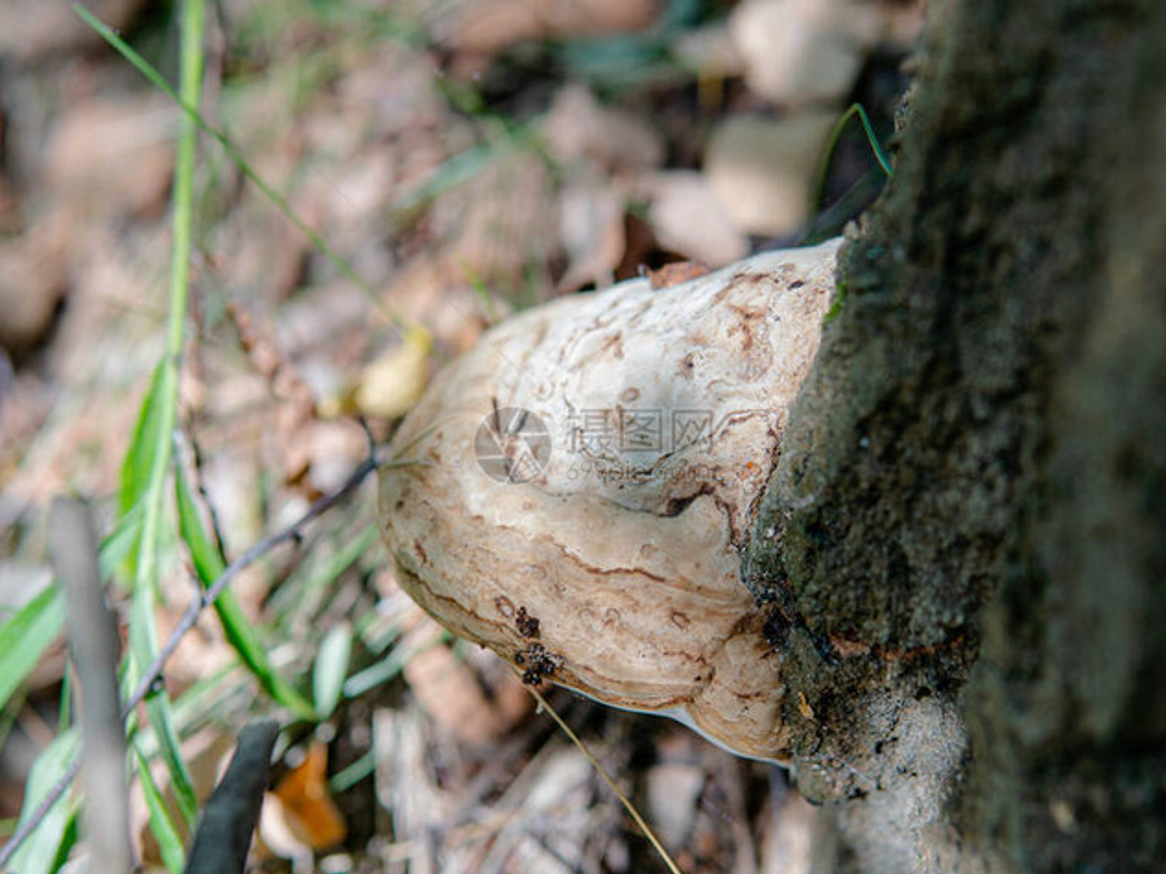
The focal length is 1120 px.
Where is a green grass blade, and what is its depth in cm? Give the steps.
Pixel: (229, 603)
Edges: (176, 469), (303, 718)
Apparent size = √((303 - 176)² + (718 - 469)²) = 280 px
True size ≈ 7.0 cm
Depth = focal length · true size / apparent size = 1120 · 7.0 / 280 = 28.0 cm
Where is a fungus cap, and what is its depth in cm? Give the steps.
Pixel: (615, 489)
Edges: (545, 677), (696, 279)
Apparent size = √((696 - 545)² + (677 - 279)²) = 426 px
True size ≈ 8.4 cm
Depth = focal length · true size / apparent size = 1120 · 8.4 / 426 = 22.1 cm
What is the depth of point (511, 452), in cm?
23.4
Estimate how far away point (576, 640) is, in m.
0.215
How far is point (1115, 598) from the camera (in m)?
0.144
